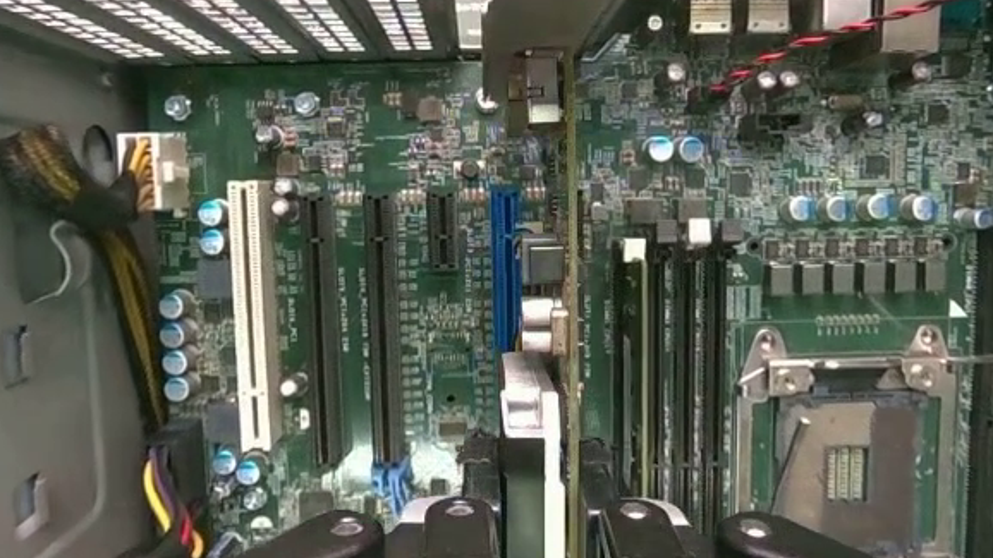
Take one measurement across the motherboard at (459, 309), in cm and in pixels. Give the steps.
Actual size ≈ 27.3 cm
Edges: (164, 309), (973, 309)
Apparent size = 973 - 164 = 809 px
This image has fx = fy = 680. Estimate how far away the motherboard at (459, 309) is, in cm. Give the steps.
Depth = focal length * actual size / apparent size = 680 * 27.3 / 809 = 22.9 cm
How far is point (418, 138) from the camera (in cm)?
22.3
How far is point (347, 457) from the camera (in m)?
0.230
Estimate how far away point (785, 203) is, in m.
0.223
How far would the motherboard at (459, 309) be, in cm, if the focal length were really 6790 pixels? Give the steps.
Depth = focal length * actual size / apparent size = 6790 * 27.3 / 809 = 229.1 cm
